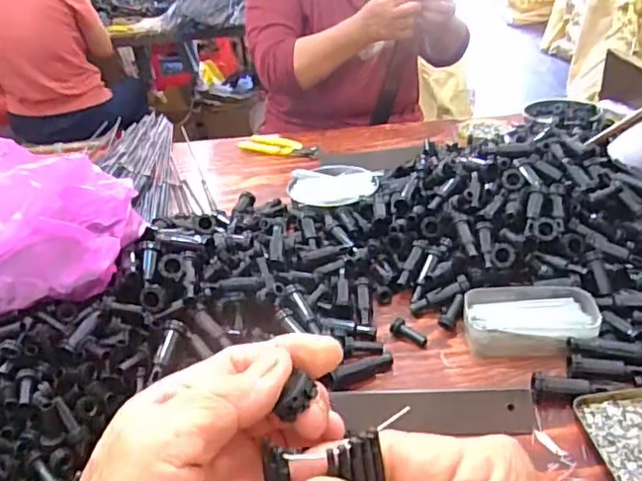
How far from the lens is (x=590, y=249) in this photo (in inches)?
23.80

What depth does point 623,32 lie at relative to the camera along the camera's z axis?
236.5 centimetres

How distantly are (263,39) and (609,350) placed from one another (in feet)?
2.886

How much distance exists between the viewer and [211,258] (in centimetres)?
59.8

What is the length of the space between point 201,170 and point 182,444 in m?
0.853

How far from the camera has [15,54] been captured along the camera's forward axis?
1.789 m

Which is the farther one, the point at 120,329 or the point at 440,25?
the point at 440,25

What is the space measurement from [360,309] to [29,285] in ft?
1.056

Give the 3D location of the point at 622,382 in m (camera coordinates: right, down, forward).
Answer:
(0.261, 0.123, 0.509)

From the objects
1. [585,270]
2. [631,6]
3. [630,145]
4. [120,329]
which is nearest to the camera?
[120,329]

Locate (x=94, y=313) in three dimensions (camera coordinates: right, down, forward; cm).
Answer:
(-21.3, 6.9, 55.3)

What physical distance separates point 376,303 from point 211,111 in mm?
2352

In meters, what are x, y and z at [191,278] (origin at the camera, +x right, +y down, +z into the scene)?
(-0.127, 0.037, 0.579)

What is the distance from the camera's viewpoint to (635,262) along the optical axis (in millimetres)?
619

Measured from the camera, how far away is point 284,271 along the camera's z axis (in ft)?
2.100

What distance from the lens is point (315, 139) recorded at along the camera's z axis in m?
1.081

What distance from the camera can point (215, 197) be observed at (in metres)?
0.923

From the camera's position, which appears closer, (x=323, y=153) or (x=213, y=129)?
(x=323, y=153)

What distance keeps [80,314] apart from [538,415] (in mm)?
421

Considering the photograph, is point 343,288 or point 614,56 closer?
point 343,288

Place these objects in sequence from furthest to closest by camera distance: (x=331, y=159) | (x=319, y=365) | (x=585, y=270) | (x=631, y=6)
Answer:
(x=631, y=6)
(x=331, y=159)
(x=585, y=270)
(x=319, y=365)

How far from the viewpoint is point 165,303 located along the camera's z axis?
55.6 cm

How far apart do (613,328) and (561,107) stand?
2.004 feet
